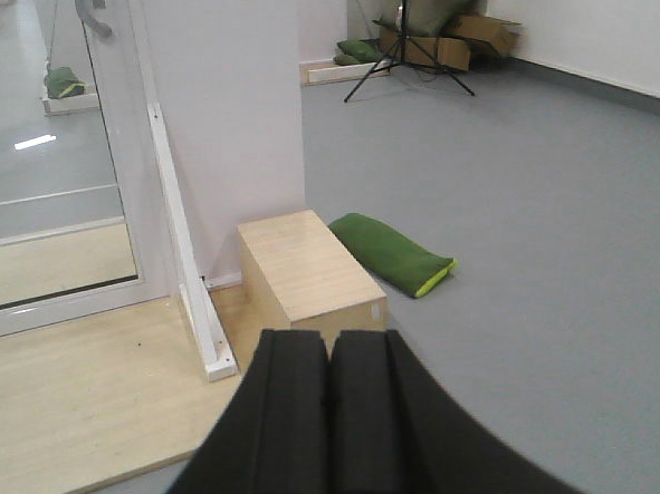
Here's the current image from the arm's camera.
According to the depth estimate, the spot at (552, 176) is 2.35m from the camera.
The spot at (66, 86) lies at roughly 1.31m from the camera.
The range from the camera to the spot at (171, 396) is 1.29m.
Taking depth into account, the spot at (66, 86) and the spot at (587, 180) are 1.98m apart.
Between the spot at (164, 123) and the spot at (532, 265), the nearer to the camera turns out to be the spot at (164, 123).
